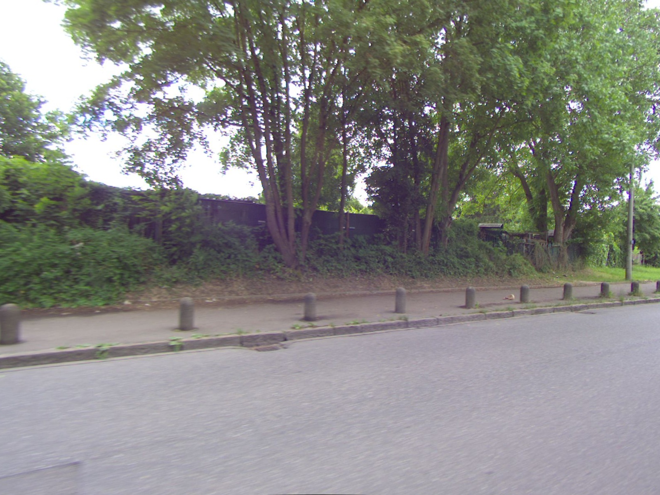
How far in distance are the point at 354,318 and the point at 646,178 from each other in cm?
4036

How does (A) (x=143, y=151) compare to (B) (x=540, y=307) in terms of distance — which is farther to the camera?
(A) (x=143, y=151)

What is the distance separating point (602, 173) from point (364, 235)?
1297 cm

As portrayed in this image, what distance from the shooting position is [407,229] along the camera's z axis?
57.7 feet

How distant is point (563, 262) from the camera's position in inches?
982

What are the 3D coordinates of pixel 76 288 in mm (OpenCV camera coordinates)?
(-5681, 885, 8994)

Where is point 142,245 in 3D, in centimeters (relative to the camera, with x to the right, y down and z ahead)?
(-482, -4, 1035)

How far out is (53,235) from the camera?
9.01m

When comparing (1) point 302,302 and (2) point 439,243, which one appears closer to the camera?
(1) point 302,302

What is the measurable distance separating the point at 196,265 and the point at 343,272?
15.8 feet

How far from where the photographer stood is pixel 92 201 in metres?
10.8

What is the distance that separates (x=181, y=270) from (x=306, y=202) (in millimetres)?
4494

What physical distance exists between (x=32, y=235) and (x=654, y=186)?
45.9 meters

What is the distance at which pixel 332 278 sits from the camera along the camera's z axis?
13067 millimetres

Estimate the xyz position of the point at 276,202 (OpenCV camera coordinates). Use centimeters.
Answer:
(-165, -135, 1258)

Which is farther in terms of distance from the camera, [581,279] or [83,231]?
[581,279]

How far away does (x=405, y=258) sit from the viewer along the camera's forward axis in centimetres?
1557

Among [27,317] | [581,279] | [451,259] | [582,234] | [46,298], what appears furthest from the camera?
[582,234]

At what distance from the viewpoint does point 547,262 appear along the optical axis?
23992mm

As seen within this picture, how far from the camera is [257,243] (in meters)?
13.1

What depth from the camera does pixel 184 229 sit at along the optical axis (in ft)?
36.6

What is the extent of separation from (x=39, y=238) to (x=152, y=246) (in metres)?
2.60

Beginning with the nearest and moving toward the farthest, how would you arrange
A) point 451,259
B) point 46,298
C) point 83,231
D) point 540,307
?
point 46,298, point 83,231, point 540,307, point 451,259
